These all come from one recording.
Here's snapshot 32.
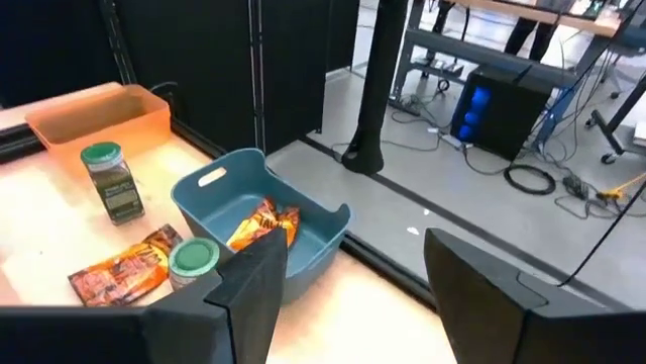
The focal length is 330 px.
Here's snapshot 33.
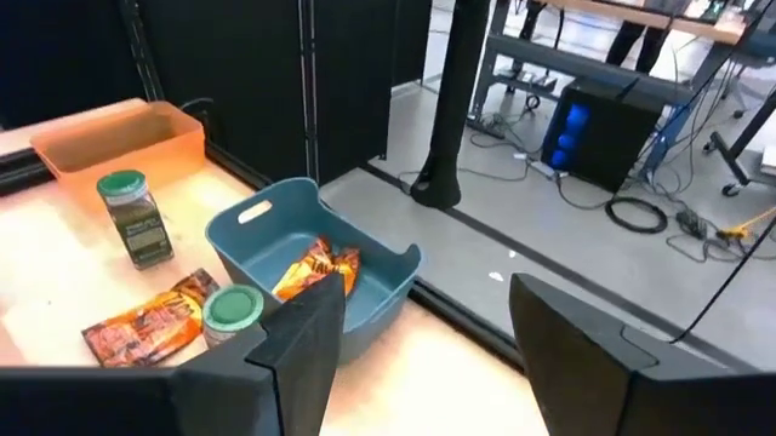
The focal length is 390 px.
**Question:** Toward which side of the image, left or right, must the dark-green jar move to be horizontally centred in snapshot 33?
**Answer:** right

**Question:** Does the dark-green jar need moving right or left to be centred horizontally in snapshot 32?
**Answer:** right

